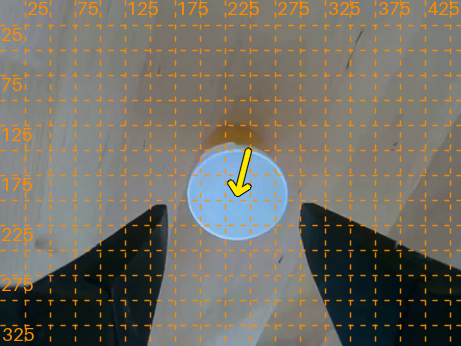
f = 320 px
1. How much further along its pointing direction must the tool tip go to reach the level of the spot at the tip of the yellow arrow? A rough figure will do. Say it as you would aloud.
three centimetres
